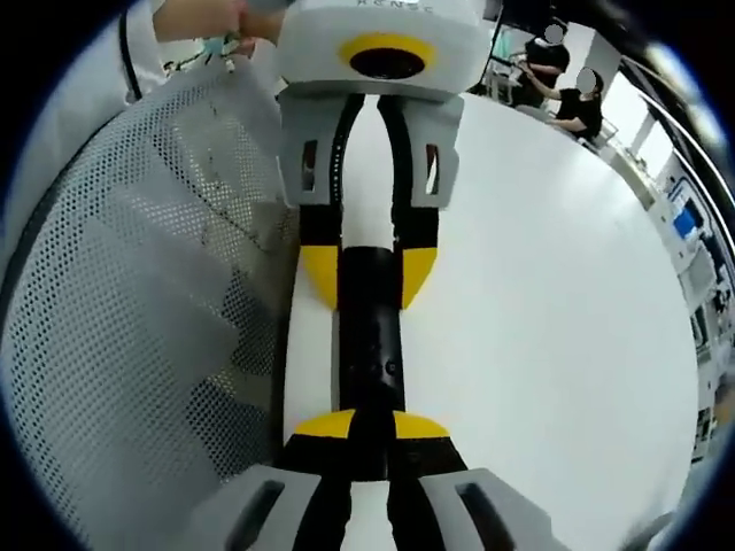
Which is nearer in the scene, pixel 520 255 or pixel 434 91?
pixel 434 91

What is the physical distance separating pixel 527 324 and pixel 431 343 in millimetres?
90

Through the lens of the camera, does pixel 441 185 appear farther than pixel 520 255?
No

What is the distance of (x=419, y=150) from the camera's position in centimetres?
10.5

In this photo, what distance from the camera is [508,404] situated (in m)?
0.140

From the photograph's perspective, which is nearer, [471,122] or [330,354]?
[330,354]

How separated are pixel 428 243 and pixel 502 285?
3.73 inches

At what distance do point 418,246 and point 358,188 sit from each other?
11.8 cm

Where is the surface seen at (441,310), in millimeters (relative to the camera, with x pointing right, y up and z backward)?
(52, -12, -168)

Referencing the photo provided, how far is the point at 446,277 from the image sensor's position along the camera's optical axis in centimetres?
18.1

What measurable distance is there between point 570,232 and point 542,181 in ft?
0.339

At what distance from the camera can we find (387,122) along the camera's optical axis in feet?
0.342

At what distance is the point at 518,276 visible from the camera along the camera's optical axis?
0.618ft

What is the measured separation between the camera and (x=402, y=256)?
0.139 m

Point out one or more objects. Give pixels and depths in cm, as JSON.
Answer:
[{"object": "remote control", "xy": [370, 344], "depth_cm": 14.2}]

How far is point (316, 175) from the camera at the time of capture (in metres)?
0.109

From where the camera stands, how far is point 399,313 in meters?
0.162

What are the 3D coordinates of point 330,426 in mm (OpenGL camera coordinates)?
(-16, -54, -88)
